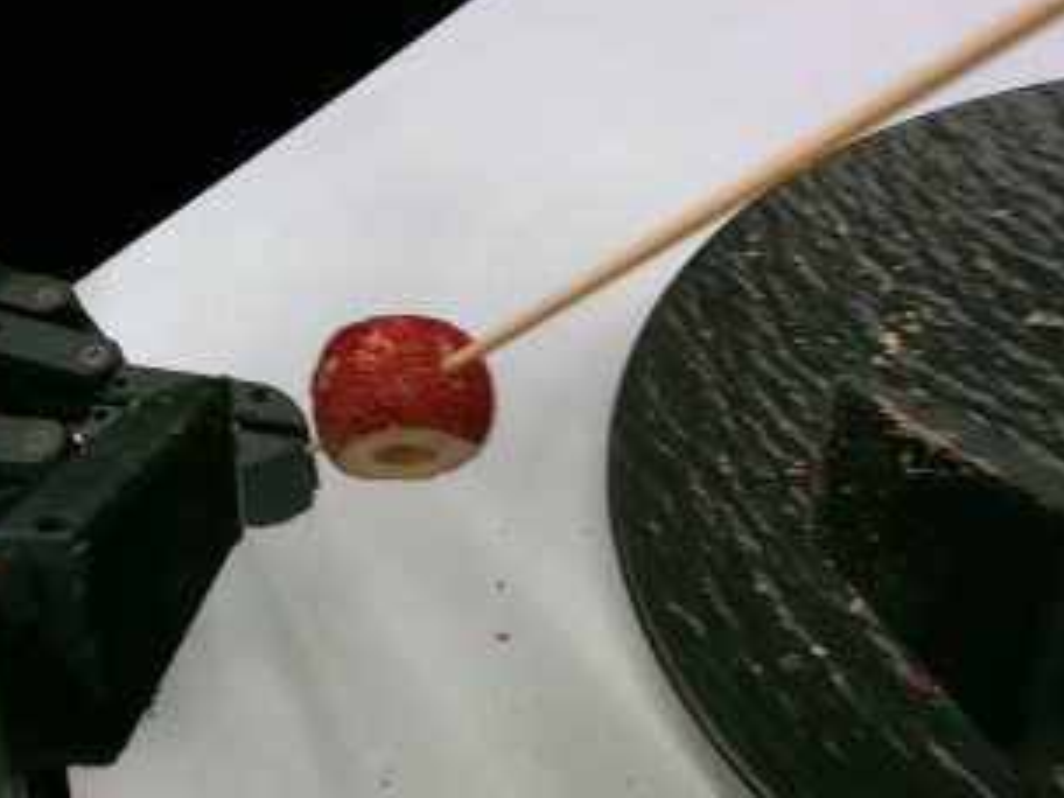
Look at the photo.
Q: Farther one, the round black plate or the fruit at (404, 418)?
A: The round black plate
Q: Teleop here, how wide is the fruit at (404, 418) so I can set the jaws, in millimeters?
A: About 32 mm
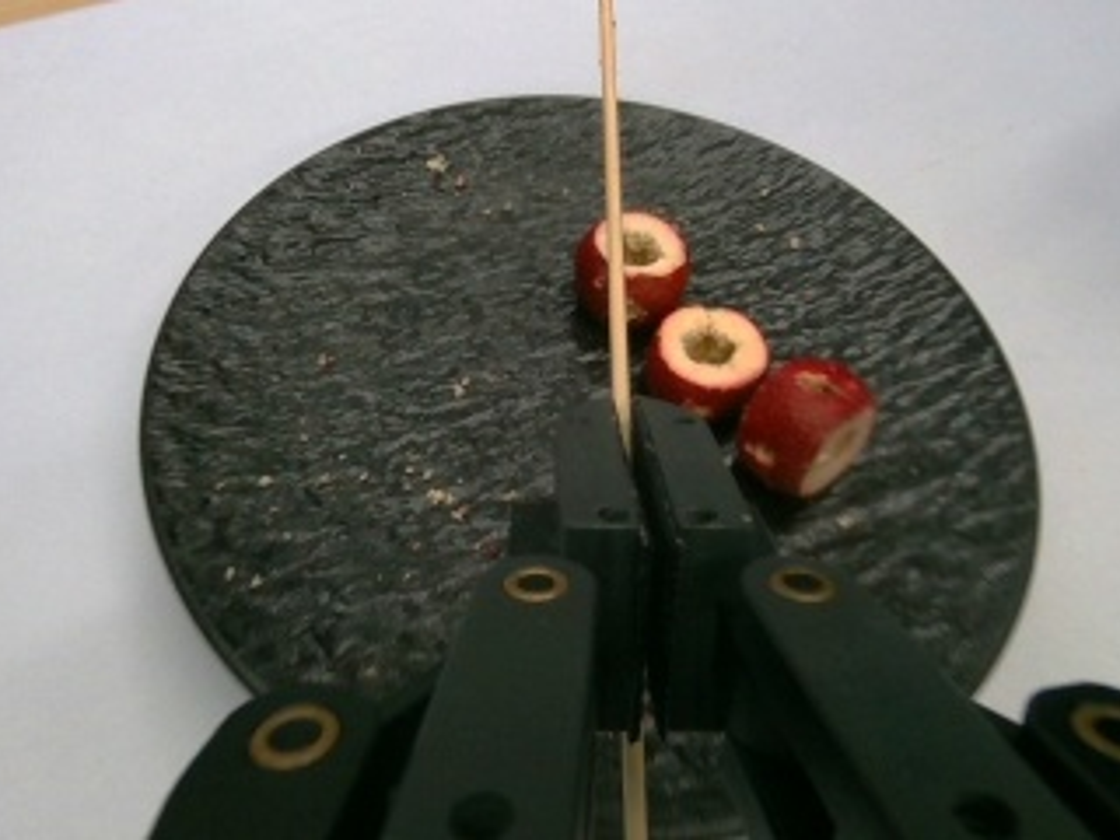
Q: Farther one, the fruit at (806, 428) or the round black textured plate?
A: The round black textured plate
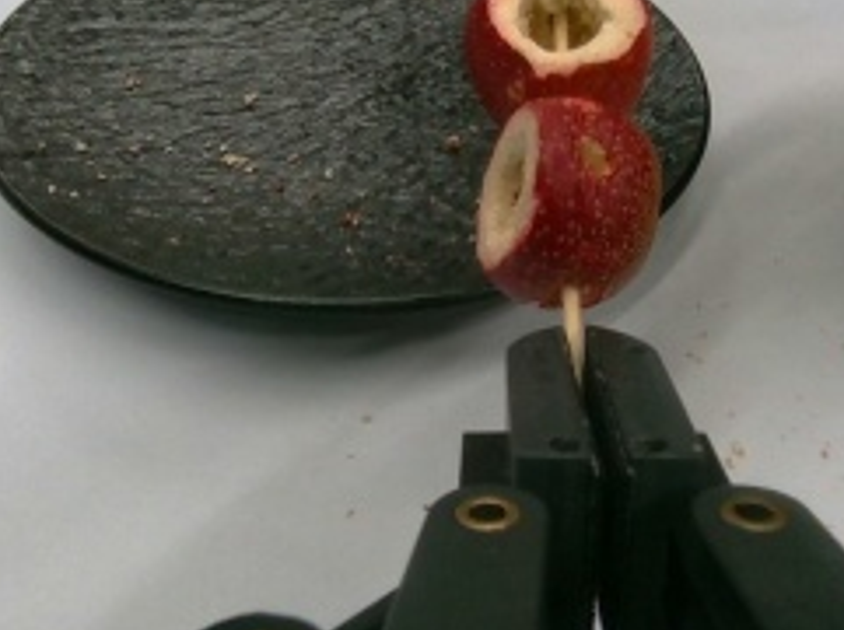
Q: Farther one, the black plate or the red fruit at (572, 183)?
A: The black plate
